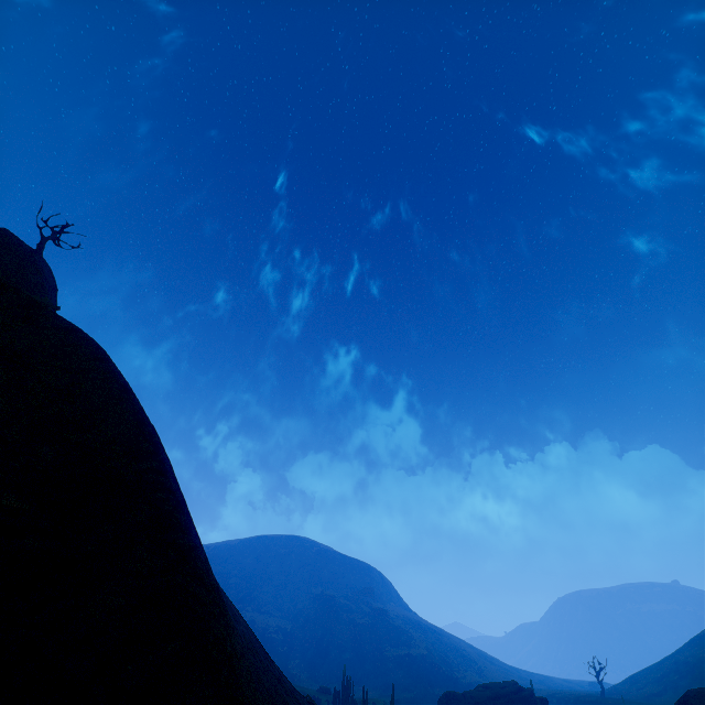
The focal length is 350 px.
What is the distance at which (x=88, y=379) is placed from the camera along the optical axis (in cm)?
1066

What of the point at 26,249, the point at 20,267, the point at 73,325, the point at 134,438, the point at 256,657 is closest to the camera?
the point at 134,438

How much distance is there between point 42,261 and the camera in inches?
829

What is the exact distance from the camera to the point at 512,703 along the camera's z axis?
41.9m

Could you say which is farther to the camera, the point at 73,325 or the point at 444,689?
the point at 444,689

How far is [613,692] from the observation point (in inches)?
2918

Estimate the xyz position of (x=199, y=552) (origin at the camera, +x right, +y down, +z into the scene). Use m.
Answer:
(-3.75, 4.91, 8.66)

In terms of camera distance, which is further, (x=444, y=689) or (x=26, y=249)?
(x=444, y=689)

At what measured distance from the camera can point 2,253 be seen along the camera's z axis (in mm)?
17500

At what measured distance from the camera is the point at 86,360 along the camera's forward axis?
36.5 ft

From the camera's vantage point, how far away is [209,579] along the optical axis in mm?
8297

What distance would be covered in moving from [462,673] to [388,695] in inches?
876

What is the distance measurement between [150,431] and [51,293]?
635 inches

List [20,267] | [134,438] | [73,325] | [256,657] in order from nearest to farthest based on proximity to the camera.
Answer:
[134,438] < [73,325] < [256,657] < [20,267]

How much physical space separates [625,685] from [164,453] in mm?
113098

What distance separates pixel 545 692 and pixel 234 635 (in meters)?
103

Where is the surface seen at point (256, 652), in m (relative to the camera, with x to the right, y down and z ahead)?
(-4.72, 14.70, 17.27)

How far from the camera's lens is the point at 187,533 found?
864 cm

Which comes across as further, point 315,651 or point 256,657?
point 315,651

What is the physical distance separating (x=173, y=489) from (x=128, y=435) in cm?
216

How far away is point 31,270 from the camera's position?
61.3 ft

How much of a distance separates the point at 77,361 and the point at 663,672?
114 metres

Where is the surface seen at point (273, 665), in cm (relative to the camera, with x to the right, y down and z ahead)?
(-456, 1816, 2042)
